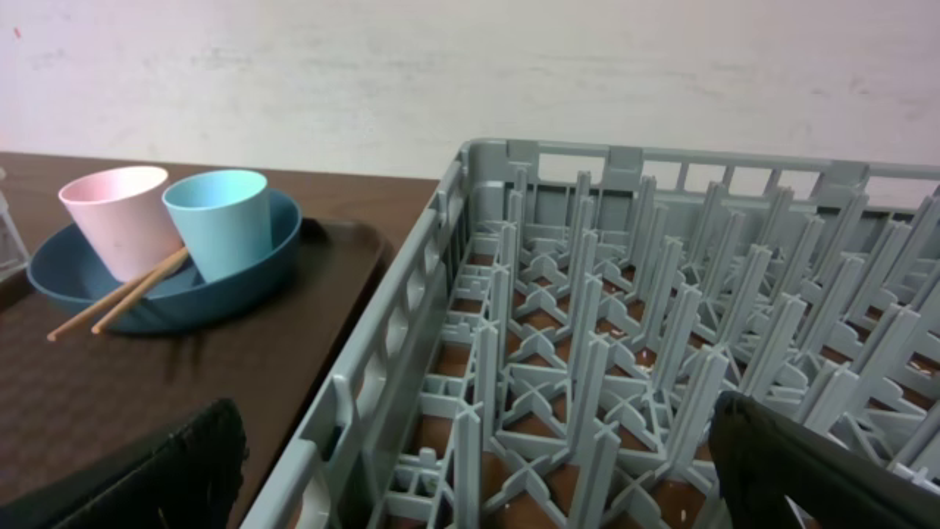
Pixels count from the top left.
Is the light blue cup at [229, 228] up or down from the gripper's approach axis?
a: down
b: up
a
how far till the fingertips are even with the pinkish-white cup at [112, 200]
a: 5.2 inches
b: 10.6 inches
b
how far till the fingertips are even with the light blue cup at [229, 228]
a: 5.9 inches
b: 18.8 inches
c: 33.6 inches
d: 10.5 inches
d
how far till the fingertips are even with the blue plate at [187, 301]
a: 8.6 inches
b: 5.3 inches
a
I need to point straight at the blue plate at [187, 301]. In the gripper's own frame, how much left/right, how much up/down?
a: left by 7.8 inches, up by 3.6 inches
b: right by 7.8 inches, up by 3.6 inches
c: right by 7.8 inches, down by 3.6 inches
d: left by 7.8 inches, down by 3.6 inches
d
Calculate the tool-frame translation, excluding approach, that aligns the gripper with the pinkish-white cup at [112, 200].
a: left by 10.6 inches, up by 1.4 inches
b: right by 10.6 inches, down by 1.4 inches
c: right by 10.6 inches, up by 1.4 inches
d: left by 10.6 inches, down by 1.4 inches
d
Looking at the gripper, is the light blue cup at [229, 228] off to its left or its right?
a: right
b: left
b
